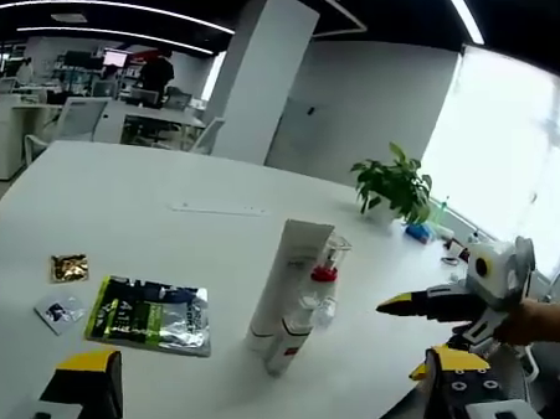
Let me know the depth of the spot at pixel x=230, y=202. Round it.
75 cm
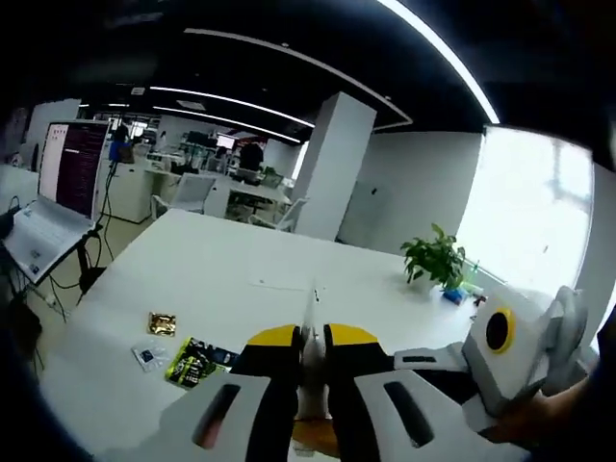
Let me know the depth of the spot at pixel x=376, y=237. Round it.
345 cm
